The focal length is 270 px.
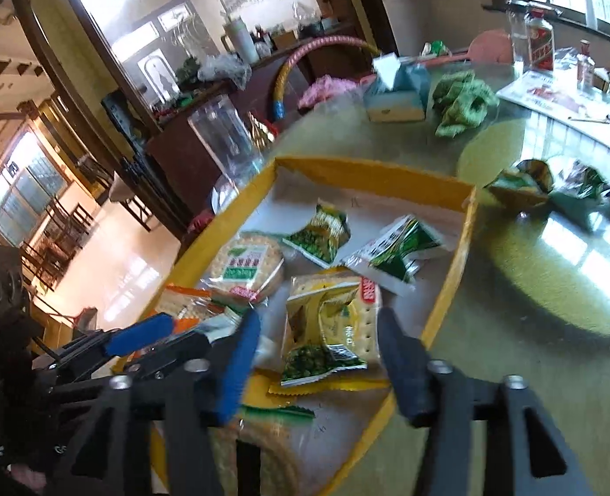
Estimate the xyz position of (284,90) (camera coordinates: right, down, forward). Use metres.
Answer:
(-0.106, -0.744, 1.126)

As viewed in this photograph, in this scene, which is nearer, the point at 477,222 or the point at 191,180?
the point at 477,222

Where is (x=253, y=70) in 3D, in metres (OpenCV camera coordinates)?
(-0.252, -0.828, 1.049)

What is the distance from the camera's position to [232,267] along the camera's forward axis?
24.4 centimetres

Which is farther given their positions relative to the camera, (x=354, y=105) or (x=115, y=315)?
(x=115, y=315)

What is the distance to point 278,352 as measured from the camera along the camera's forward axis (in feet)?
0.61

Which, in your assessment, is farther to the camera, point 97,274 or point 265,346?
point 97,274

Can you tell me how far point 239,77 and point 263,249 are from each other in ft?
3.70

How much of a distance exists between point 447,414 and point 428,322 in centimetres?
8.7

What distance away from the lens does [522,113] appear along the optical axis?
0.27 meters

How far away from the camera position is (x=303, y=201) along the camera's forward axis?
0.30m

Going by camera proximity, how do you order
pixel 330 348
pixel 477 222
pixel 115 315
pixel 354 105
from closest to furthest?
pixel 330 348, pixel 477 222, pixel 354 105, pixel 115 315

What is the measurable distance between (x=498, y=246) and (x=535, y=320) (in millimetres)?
75

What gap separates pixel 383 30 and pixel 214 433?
1936mm

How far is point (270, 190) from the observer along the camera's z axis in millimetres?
317

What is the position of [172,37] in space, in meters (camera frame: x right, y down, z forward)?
(-2.175, -3.351, 2.951)

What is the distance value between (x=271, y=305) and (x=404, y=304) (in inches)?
4.27

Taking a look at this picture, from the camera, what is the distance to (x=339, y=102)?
0.47m

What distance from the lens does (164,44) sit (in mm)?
2971

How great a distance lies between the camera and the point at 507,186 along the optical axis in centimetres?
16.9

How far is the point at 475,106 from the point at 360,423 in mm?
393

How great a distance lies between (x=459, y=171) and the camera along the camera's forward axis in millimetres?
259

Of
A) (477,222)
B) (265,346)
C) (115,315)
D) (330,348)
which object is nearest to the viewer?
(330,348)
